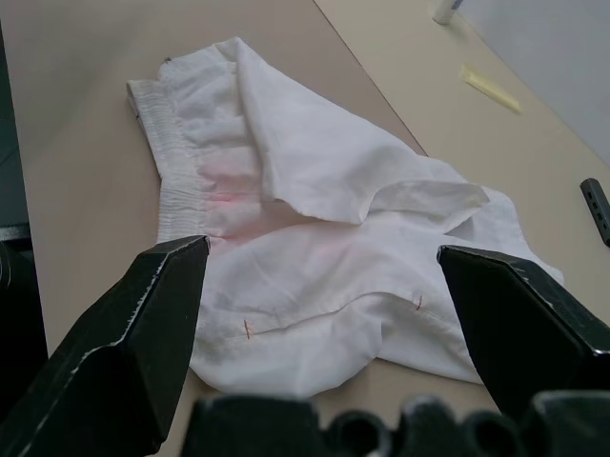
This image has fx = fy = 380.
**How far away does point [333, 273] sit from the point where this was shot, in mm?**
approx. 270 millimetres

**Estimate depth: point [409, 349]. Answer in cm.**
approx. 26 centimetres

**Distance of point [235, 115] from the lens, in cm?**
approx. 32 centimetres

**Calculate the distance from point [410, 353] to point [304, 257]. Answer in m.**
approx. 0.10 metres

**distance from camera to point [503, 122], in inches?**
approx. 22 inches

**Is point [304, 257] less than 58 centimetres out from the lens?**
yes

